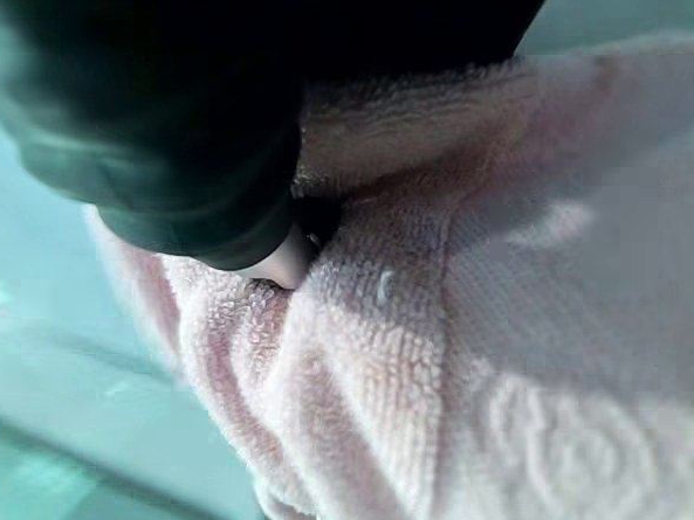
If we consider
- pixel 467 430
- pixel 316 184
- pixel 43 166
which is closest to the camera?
pixel 43 166

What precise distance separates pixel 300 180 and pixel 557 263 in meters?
0.08

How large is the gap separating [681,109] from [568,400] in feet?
0.29

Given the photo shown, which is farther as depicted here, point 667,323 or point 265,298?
point 667,323

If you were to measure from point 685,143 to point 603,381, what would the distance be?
0.236 feet

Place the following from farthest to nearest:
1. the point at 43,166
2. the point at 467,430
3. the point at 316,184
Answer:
1. the point at 467,430
2. the point at 316,184
3. the point at 43,166

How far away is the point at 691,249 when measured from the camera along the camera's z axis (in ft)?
0.36

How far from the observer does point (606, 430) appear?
11.2 cm

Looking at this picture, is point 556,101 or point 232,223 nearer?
point 232,223

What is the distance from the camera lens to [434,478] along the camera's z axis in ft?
0.34

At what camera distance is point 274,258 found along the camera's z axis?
0.08 metres

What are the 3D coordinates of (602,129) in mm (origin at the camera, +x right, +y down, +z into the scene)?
(72, -37, 108)

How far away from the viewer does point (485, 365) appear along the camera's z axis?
0.11 m

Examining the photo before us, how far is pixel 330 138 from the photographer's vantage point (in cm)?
8.2

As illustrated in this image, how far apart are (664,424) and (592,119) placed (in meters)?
0.09

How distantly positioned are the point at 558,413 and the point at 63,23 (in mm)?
142

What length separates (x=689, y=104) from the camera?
0.10 metres

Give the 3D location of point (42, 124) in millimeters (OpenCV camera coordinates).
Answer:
(-40, -18, 49)

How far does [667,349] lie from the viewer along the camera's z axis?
0.366ft

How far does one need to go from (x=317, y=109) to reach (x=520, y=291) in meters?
0.08

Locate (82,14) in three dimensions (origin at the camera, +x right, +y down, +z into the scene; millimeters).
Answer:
(-29, -27, 41)

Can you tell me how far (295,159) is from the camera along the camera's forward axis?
0.08 meters

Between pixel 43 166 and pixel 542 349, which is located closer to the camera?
pixel 43 166
